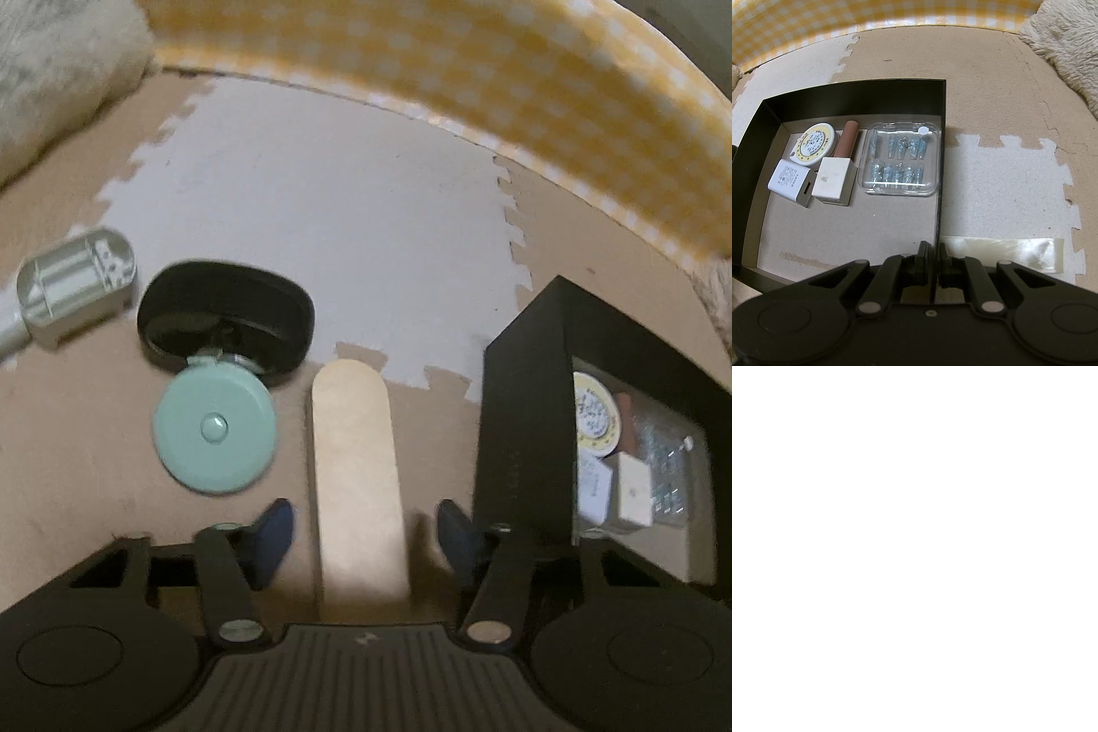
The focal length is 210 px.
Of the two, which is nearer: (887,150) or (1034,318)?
(1034,318)

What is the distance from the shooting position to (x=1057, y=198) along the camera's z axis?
0.17 m

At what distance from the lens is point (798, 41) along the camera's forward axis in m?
0.34

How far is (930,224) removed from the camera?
173 mm

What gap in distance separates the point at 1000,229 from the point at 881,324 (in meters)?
0.15

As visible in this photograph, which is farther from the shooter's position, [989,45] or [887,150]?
[989,45]

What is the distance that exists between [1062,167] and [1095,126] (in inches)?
4.47

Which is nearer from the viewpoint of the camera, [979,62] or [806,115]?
[806,115]

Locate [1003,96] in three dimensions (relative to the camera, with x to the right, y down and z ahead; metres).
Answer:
(0.107, -0.109, 0.227)

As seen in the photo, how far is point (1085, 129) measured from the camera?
20.1cm

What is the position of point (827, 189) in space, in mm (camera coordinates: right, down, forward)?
(-76, 5, 171)

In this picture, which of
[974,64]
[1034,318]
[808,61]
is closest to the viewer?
[1034,318]

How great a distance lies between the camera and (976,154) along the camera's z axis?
197 mm

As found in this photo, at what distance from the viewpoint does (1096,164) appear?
7.11 inches

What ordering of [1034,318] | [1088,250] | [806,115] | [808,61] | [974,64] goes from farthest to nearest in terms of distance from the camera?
[808,61] → [974,64] → [806,115] → [1088,250] → [1034,318]

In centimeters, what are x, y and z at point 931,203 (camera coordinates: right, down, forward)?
(1.4, 1.8, 18.0)

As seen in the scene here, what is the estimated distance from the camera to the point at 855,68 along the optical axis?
0.902 ft

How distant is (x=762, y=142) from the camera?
18.3 centimetres

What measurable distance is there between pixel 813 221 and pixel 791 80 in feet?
0.90

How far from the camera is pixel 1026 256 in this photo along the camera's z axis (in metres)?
0.15

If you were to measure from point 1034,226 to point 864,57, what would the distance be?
33.0 centimetres

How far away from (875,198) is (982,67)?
230 millimetres

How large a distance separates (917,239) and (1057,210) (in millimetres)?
137
